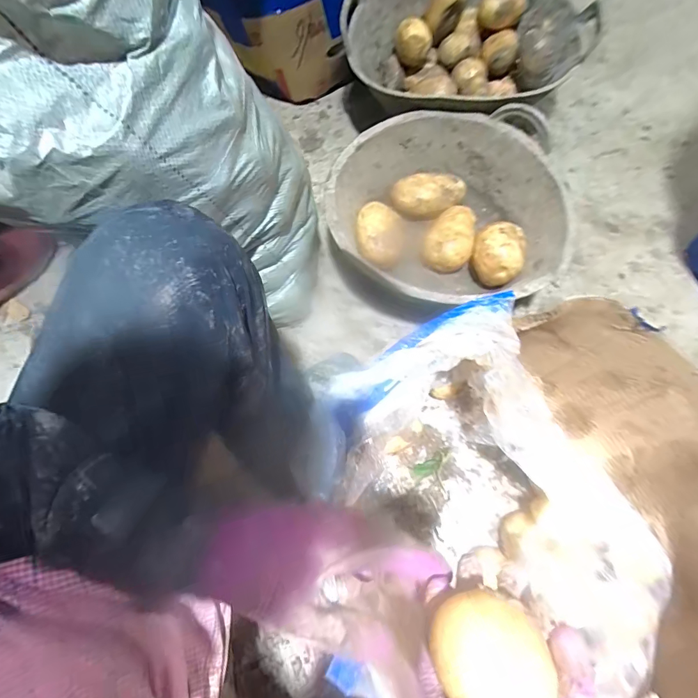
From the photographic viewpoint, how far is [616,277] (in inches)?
30.34

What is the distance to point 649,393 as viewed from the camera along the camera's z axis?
50.6cm

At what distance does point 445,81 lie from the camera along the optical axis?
2.495ft

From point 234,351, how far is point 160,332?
58 mm

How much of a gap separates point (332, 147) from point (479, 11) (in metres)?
0.380

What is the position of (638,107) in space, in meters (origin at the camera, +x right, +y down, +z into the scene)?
(0.647, -0.538, 0.918)

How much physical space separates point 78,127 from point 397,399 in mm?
360

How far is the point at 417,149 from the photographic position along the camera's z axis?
2.477 ft

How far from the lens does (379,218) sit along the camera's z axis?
71.4 centimetres

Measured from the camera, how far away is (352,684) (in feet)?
1.066

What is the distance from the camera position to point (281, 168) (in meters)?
0.548

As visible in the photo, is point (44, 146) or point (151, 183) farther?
point (151, 183)

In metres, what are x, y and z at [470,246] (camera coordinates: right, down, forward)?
(0.210, -0.177, 0.710)

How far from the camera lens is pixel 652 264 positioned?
784 millimetres

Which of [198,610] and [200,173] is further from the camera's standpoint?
[200,173]

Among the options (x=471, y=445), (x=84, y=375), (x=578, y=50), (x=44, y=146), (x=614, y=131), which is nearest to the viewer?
(x=84, y=375)

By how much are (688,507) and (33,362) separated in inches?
27.51

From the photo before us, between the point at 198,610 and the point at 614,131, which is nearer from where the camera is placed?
the point at 198,610

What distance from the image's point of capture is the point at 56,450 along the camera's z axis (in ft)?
0.802

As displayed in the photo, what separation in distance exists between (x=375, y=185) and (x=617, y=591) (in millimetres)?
714

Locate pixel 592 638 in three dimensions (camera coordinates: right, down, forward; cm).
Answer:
(27.8, 33.1, 47.1)

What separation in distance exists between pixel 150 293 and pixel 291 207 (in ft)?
1.237

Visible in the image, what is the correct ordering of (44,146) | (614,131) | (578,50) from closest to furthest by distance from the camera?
(44,146), (578,50), (614,131)
